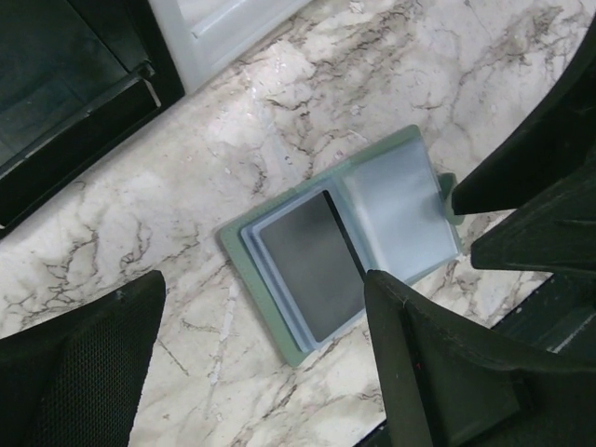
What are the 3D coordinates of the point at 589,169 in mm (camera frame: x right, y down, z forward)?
(108, -20, 152)

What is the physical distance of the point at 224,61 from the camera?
20.7 cm

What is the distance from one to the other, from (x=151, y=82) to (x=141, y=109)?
0.047 feet

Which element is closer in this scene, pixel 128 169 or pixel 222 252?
pixel 128 169

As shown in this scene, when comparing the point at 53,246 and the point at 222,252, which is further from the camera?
the point at 222,252

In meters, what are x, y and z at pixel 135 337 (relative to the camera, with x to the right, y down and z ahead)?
(-0.047, 0.033, 0.115)

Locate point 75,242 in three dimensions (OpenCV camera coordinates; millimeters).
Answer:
(-120, 10, 212)

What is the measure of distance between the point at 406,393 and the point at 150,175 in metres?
0.180

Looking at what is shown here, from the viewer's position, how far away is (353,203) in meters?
0.272

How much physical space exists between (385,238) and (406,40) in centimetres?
14.3

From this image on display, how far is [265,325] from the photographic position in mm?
261

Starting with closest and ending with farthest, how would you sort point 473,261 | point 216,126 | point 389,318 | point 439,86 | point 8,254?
point 389,318 < point 473,261 < point 8,254 < point 216,126 < point 439,86

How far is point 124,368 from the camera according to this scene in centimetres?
10.7

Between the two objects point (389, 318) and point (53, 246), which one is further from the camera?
point (53, 246)

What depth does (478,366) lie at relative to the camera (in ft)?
0.219

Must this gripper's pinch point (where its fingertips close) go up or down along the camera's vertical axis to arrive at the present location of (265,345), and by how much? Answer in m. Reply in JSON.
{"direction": "down", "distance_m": 0.059}

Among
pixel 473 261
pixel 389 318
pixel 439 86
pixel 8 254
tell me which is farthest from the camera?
pixel 439 86

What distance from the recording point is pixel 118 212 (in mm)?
220

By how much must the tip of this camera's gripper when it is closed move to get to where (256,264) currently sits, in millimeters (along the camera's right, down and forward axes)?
(-13, 5, 98)

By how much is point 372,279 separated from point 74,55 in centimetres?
18.7

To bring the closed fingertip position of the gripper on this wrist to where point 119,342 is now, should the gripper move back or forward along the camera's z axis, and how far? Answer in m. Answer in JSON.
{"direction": "back", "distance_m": 0.045}

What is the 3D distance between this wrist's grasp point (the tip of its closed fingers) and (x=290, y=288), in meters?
0.105

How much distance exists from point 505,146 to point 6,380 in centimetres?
21.7

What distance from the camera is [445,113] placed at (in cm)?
31.0

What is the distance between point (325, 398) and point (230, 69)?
0.227 meters

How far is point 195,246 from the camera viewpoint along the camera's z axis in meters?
0.239

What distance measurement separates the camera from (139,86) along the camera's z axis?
18.0 cm
